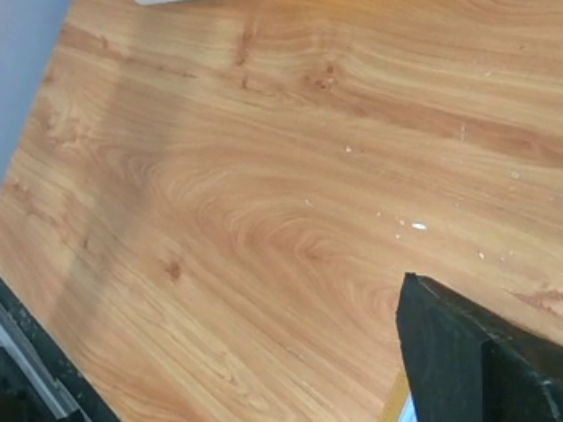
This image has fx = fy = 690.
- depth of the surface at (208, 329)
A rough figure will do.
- 18 in
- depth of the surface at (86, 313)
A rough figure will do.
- 22 in
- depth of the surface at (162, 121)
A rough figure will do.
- 22 in
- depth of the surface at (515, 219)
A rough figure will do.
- 13 in
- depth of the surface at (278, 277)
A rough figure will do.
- 17 in
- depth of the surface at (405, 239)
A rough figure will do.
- 14 in
